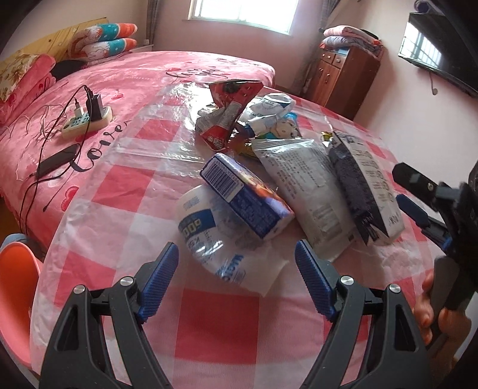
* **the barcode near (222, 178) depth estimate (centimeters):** 13
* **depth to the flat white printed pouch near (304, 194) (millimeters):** 161
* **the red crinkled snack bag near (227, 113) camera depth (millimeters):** 209
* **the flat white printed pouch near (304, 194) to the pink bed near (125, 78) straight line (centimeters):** 97
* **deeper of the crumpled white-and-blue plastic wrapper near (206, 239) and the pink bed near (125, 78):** pink bed
